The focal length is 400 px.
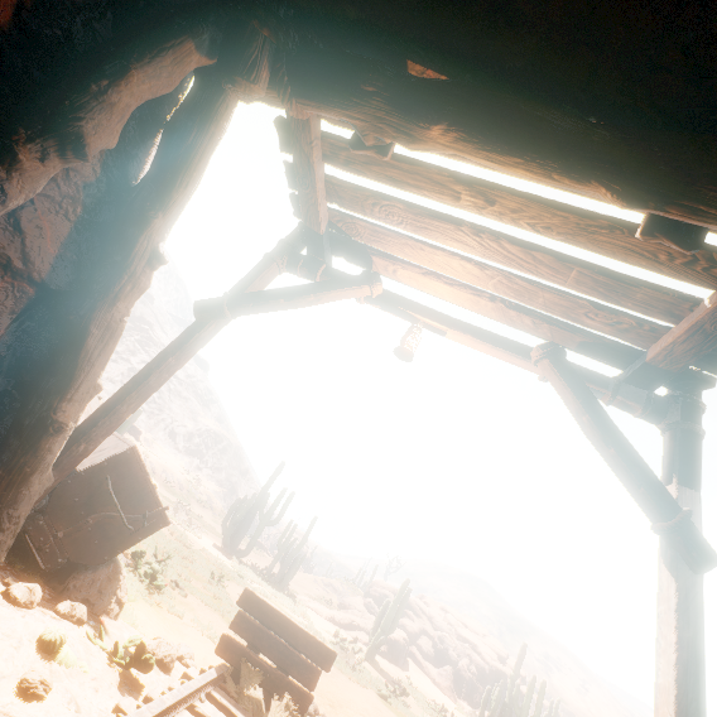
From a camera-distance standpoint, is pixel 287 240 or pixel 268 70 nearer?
pixel 268 70

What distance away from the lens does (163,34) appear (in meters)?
2.53

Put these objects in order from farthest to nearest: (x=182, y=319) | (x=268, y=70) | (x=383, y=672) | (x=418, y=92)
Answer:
(x=182, y=319)
(x=383, y=672)
(x=268, y=70)
(x=418, y=92)

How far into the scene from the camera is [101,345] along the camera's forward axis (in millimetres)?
3068

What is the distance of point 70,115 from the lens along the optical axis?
2190 millimetres

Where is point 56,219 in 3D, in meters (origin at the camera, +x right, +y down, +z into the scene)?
(-2.03, -0.94, 2.60)

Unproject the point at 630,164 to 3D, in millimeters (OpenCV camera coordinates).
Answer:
(1502, -1078, 2281)

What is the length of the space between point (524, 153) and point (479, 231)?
134 cm

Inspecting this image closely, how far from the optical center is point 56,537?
3.84 meters

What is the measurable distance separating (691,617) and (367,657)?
17239mm

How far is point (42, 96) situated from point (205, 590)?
11.3 meters

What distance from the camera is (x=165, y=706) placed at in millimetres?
2843

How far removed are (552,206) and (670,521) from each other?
270 centimetres

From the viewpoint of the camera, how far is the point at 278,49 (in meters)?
2.75

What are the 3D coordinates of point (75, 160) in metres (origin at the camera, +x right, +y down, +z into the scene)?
(-1.67, -1.17, 2.28)

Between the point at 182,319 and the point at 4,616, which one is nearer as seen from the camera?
the point at 4,616

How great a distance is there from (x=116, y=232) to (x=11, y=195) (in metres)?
0.89

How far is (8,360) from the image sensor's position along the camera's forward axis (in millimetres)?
2822

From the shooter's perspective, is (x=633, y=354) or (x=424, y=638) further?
(x=424, y=638)

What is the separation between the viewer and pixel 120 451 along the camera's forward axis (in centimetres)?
434

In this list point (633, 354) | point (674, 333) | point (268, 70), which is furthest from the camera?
point (633, 354)

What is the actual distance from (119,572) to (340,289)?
4007 mm

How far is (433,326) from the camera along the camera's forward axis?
15.4 feet
